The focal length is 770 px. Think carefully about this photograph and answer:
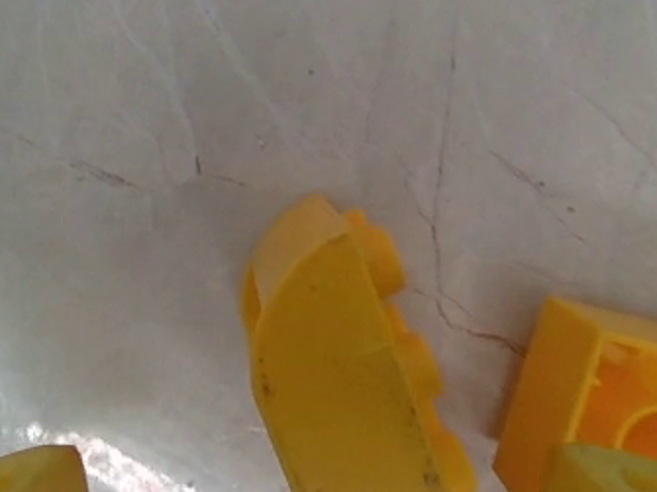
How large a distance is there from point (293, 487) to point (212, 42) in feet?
0.218

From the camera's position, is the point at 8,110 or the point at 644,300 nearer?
the point at 8,110

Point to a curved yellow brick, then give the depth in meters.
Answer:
[355,449], 0.101 meters

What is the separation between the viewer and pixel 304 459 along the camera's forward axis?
3.96 inches

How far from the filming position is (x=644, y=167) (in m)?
0.133

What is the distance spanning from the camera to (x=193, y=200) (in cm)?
12.3

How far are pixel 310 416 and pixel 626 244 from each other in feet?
0.224

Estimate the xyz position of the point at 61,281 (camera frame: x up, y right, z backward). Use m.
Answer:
(-0.006, -0.043, -0.122)

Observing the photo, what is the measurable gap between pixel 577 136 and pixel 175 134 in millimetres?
67

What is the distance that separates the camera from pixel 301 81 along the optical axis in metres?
0.121

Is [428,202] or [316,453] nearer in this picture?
[316,453]

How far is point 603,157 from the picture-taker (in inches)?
5.16

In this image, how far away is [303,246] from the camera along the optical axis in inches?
3.94

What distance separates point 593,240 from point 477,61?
1.46 inches

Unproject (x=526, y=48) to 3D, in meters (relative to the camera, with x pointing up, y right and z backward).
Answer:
(0.033, 0.032, -0.125)

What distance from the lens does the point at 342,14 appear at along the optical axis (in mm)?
120

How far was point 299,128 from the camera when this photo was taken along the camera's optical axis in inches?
4.83
